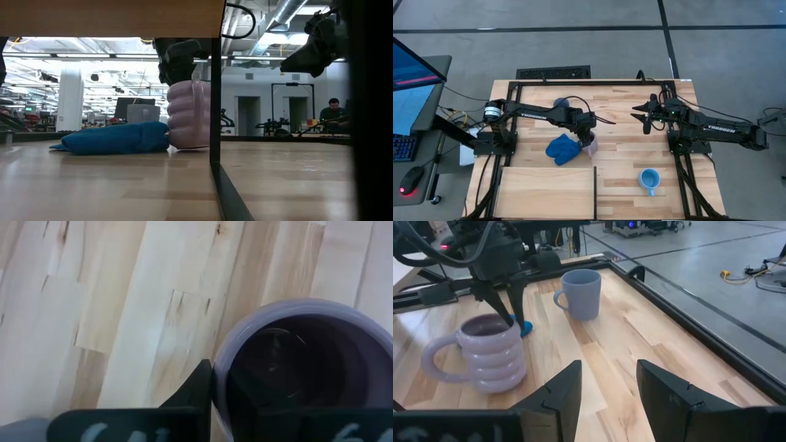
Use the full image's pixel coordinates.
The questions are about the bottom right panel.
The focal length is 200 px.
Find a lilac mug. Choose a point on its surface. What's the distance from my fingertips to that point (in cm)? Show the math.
Where the fingertips would meet: at (609, 366), depth ≈ 10.9 cm
Lilac mug: at (485, 353), depth ≈ 27.4 cm
Forward = object depth − fingertip depth = 27.4 − 10.9 = 16.5 cm
Right of the fingertips ≈ -15.5 cm
Down from the fingertips ≈ 1.1 cm
Straight-line distance = √(forward² + right² + down²) = √(16.5² + (-15.5)² + 1.1²) = 22.7 cm
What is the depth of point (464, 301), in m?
0.602
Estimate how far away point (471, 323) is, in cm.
29.8
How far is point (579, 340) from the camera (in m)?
0.423
